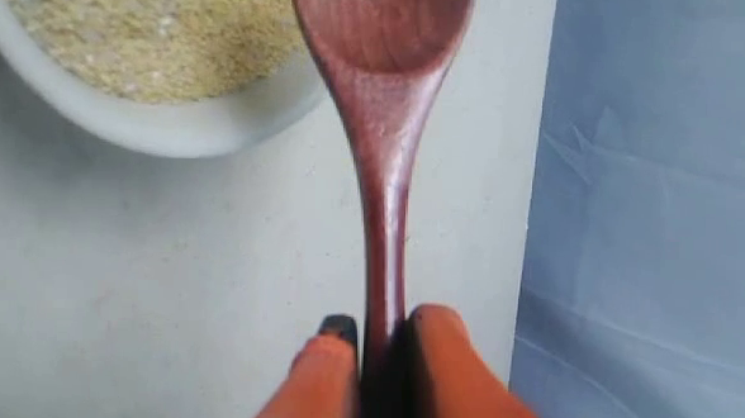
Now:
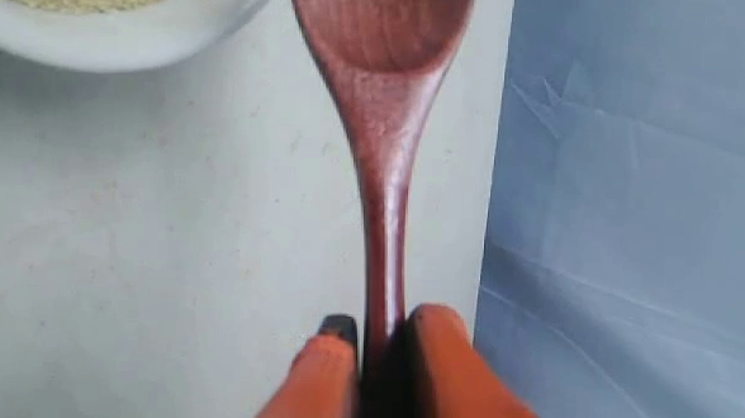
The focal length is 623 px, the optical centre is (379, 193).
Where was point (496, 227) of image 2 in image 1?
[528, 272]
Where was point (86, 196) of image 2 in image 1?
[158, 259]
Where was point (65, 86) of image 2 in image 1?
[145, 159]
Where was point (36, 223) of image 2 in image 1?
[113, 285]
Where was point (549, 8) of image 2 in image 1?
[577, 59]
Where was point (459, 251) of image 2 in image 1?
[494, 298]
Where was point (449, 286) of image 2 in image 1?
[484, 334]
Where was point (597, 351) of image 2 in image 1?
[635, 399]
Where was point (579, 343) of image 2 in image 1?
[616, 391]
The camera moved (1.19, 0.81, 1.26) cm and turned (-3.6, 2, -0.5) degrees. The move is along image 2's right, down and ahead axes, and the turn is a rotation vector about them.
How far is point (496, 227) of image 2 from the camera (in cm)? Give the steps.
In image 1: (528, 272)
Lens distortion: small
With the camera's turn undone = (528, 272) rotated by (3.6, -2, 0.5) degrees = (504, 233)
Parallax in x = 504 − 496 = 8 px, too small to triangulate
Estimated depth ≈ 75.1 cm
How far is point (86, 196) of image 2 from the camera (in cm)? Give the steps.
In image 1: (158, 259)
Lens distortion: small
With the camera's turn undone = (158, 259) rotated by (3.6, -2, 0.5) degrees = (134, 218)
Parallax in x = 134 − 86 = 48 px
Pixels from centre = 134 − 379 = -245 px
Depth = (focal length × move right − pixels from centre × move ahead) / parallax = (623 × 1.19 − (-245) × 1.26) / 48 = (741.37 − (-308.7)) / 48 = 1050.07 / 48 = 21.9 cm
